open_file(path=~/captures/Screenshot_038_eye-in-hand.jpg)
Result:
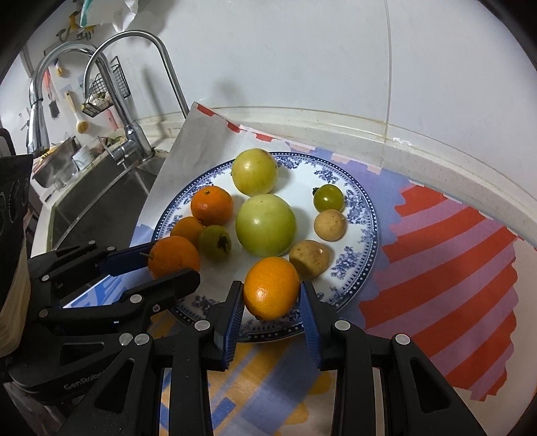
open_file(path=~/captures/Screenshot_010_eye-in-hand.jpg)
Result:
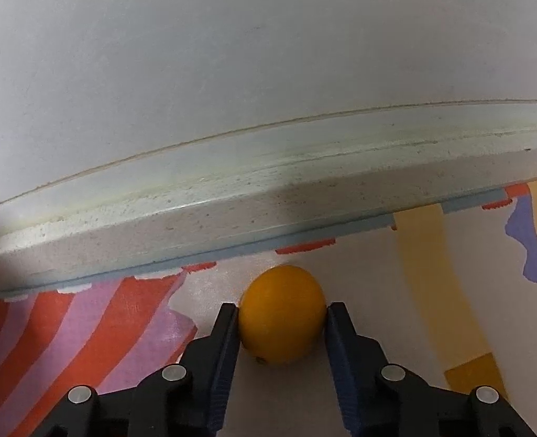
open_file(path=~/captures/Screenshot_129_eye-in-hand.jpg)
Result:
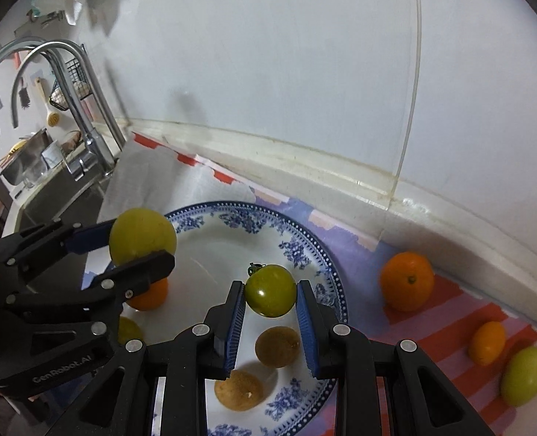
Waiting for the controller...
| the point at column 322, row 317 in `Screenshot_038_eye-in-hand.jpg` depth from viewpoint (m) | 0.084 |
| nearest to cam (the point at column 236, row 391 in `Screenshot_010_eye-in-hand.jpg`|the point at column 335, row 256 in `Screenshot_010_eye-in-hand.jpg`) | point at column 236, row 391 in `Screenshot_010_eye-in-hand.jpg` |
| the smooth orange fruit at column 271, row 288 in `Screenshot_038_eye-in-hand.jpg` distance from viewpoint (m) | 0.105 |
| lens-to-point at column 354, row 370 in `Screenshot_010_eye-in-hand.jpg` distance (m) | 0.078 |
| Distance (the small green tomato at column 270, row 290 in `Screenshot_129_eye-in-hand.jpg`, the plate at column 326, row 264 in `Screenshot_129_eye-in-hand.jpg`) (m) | 0.064 |
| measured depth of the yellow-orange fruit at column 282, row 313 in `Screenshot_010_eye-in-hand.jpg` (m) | 0.107 |
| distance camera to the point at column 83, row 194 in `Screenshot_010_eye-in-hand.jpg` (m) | 0.129 |
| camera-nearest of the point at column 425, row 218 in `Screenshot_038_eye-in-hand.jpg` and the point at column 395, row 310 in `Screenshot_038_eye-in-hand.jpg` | point at column 395, row 310 in `Screenshot_038_eye-in-hand.jpg` |
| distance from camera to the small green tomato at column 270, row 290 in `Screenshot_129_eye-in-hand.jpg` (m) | 0.109 |
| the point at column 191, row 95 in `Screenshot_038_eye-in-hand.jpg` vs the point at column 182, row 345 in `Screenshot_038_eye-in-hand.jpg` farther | point at column 191, row 95 in `Screenshot_038_eye-in-hand.jpg` |
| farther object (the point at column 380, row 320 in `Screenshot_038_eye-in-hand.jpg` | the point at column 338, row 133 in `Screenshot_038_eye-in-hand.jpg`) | point at column 338, row 133 in `Screenshot_038_eye-in-hand.jpg` |
